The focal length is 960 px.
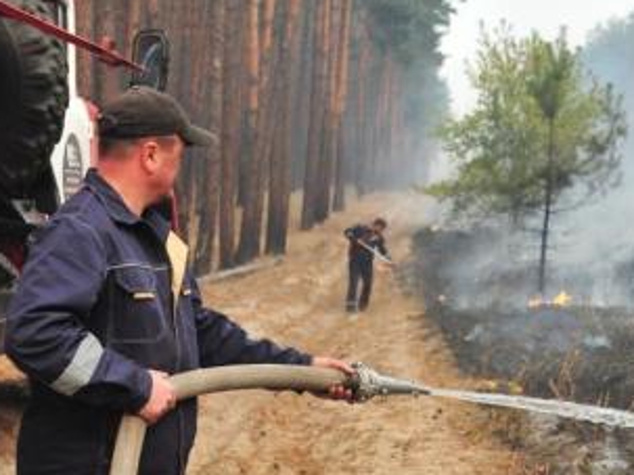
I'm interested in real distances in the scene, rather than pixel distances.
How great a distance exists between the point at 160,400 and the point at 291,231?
3089cm

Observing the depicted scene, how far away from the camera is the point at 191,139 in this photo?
3.25 metres

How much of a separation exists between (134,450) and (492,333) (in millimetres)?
10935

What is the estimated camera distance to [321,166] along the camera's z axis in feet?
108

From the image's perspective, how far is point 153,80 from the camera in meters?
6.31

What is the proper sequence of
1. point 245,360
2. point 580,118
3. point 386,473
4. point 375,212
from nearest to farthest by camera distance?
point 245,360 < point 386,473 < point 580,118 < point 375,212

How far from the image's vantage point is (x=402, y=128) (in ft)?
263

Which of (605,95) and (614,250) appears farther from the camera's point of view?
(614,250)

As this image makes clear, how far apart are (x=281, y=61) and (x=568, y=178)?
9.29 meters

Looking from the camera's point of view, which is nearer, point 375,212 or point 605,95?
point 605,95

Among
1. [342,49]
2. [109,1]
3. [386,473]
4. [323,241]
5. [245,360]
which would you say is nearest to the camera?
[245,360]

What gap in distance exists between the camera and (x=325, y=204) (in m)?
33.5

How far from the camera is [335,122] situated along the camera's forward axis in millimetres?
35039

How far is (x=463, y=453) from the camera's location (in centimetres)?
779

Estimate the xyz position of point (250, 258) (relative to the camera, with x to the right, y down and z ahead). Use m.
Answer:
(-1.66, 0.51, 23.49)

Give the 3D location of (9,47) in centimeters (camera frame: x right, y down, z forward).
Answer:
(-171, -107, 521)

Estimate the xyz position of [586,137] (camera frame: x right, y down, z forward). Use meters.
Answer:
(4.94, -1.87, 19.62)

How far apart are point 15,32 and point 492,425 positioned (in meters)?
5.38

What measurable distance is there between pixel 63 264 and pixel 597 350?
9.77 metres

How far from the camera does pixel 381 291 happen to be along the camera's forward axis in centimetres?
2013

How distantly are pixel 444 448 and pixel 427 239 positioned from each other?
22223 mm

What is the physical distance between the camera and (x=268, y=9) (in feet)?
80.2

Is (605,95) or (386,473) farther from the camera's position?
(605,95)
